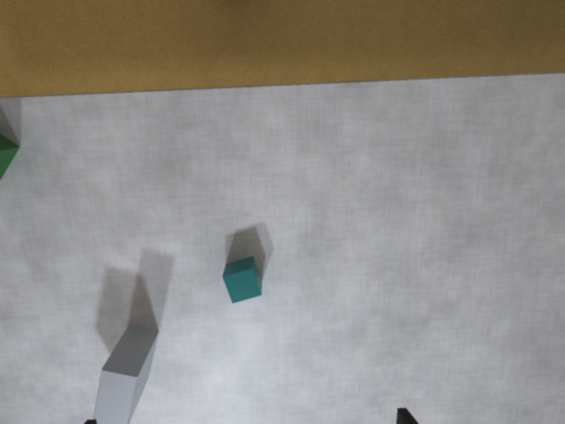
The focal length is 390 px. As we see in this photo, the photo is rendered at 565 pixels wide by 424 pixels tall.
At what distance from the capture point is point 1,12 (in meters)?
1.03

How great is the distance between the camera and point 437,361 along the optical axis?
1.506ft

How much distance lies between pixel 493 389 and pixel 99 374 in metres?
0.47

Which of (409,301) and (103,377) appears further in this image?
(409,301)

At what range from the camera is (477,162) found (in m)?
0.39

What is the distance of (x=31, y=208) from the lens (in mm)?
390

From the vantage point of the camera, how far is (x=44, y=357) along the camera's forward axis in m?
0.44

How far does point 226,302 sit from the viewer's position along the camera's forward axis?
16.84 inches

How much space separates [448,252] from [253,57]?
0.85 m

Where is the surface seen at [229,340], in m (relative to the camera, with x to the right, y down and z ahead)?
(-0.060, 0.145, 0.442)

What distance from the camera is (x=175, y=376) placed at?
1.488 ft

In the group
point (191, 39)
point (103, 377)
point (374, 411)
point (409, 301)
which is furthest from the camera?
point (191, 39)

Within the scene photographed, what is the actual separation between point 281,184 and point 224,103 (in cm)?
9.4

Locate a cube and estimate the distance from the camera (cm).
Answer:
[243, 279], 38.6 cm

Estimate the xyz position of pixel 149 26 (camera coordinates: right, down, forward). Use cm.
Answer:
(-35.8, -49.8, 105.2)

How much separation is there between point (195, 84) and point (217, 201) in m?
0.81

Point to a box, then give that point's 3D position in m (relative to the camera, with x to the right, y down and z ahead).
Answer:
(124, 376), at (-0.147, 0.154, 0.364)

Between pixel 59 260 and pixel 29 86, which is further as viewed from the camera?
pixel 29 86

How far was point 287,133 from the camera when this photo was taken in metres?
0.38
